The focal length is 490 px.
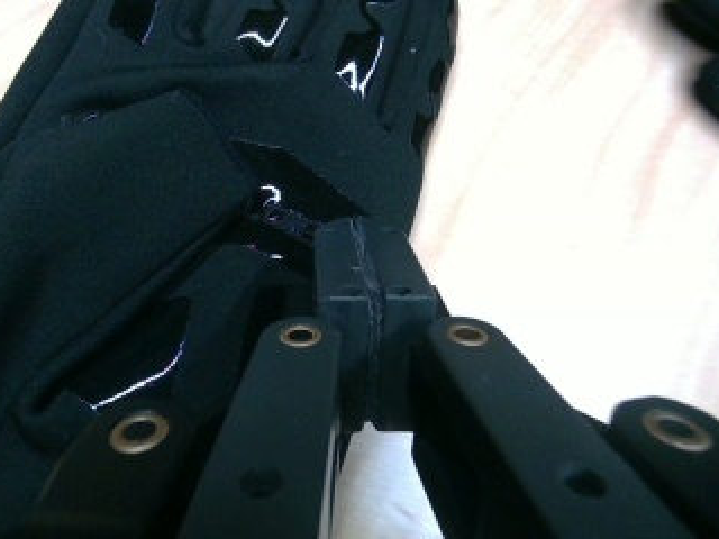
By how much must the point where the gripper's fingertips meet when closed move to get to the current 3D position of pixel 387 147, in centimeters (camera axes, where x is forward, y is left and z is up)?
(1.0, -1.0, 2.5)

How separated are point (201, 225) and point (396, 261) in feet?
0.135

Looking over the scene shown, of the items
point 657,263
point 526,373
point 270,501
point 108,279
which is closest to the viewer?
point 270,501

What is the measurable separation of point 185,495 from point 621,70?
0.556ft

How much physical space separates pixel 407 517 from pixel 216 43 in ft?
0.389

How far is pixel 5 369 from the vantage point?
85 millimetres

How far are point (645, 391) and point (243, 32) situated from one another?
0.135 meters

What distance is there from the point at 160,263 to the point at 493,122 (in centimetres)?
9.9

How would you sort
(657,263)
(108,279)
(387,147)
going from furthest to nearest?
(657,263) → (387,147) → (108,279)

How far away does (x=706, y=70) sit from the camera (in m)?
0.158

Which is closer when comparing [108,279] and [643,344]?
[108,279]

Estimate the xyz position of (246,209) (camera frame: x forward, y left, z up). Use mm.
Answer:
(104, 25, 13)

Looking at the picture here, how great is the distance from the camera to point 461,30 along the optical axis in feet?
0.493

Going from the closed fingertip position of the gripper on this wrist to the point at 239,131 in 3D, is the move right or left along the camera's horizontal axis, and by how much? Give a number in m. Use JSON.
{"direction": "left", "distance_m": 0.024}

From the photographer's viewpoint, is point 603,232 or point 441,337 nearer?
point 441,337

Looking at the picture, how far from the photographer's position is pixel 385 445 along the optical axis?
108 mm

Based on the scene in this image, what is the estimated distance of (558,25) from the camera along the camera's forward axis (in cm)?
15.9

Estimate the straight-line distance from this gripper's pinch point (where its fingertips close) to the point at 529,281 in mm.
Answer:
51

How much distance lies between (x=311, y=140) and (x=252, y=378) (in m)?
0.065

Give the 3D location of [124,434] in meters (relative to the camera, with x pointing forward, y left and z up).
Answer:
(0.058, 0.029, -0.021)

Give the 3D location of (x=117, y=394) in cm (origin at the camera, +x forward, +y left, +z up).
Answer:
(8.8, 4.6, -2.4)

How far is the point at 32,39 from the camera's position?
117 millimetres

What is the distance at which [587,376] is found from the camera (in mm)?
123

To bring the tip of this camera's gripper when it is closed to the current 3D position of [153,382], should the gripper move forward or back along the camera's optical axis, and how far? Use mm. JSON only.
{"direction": "back", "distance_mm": 17}

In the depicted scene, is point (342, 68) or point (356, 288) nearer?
point (356, 288)

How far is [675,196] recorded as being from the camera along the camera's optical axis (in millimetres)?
146

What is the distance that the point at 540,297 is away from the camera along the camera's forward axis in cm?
12.7
